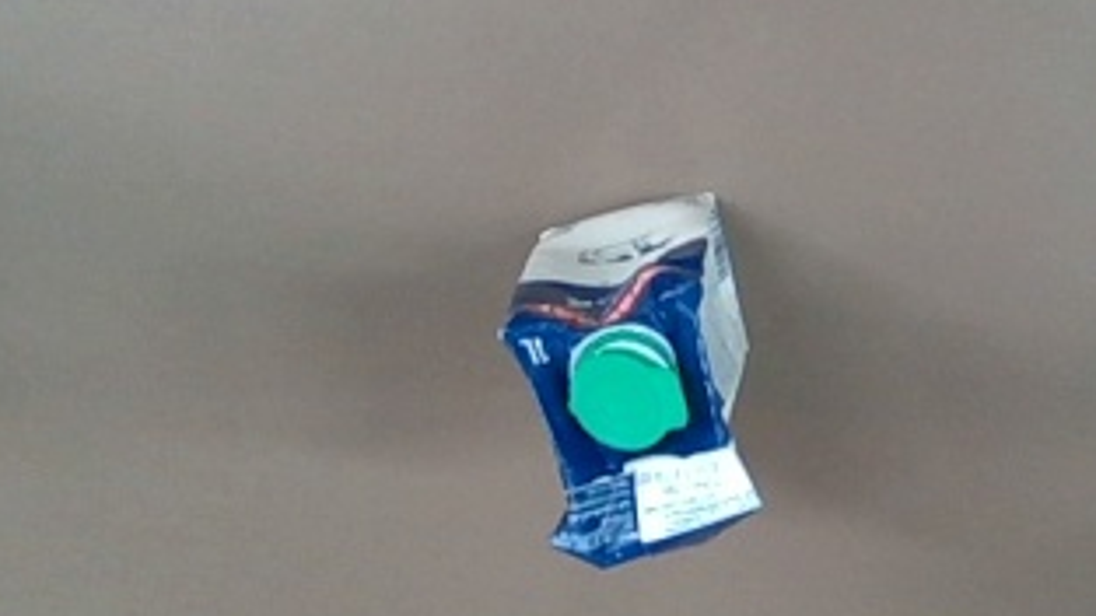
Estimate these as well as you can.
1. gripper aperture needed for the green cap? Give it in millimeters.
33
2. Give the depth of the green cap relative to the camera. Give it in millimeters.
380
